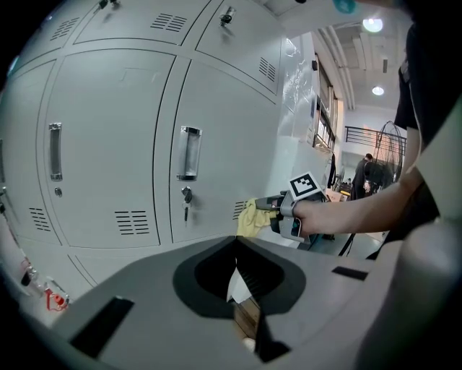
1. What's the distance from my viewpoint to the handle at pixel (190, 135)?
19.4 cm
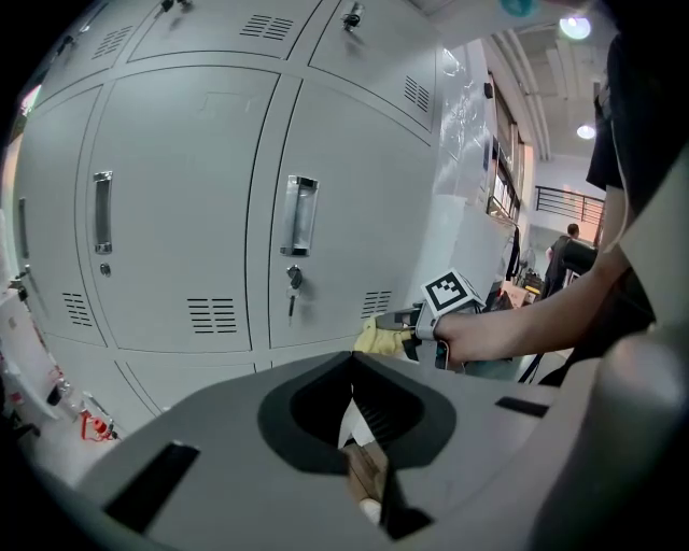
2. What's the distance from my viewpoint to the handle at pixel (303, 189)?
19.7 cm
